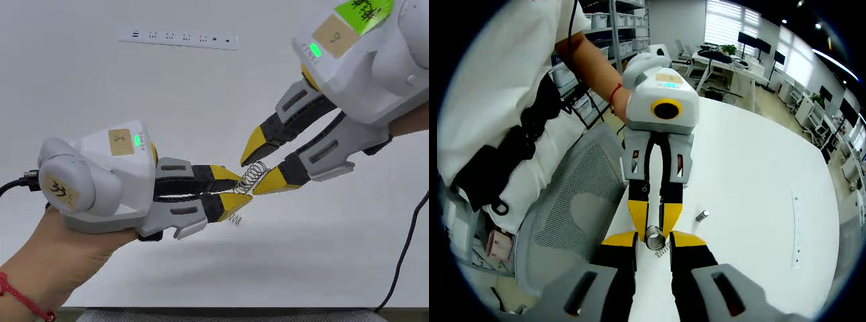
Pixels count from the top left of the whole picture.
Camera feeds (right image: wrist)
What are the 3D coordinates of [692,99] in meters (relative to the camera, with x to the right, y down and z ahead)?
(0.035, -0.060, 0.114)

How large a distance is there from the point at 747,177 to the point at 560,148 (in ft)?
1.632

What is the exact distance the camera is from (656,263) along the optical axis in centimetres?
26.0

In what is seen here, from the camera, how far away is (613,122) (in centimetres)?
175.4

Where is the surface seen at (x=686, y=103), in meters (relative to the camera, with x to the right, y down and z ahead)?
(0.029, -0.057, 0.117)

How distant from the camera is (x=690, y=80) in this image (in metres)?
1.795

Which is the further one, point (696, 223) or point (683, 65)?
point (683, 65)

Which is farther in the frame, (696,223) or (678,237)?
(696,223)

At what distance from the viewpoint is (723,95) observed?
2.132 metres

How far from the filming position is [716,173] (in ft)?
1.288

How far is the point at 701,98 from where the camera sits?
2.152 feet

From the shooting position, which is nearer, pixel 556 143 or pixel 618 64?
pixel 556 143

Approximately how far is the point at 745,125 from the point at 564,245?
0.783 meters

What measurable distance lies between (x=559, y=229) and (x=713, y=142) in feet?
1.742

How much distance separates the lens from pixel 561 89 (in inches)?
40.42

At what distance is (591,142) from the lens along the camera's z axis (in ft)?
1.003

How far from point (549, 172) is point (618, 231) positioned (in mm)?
207
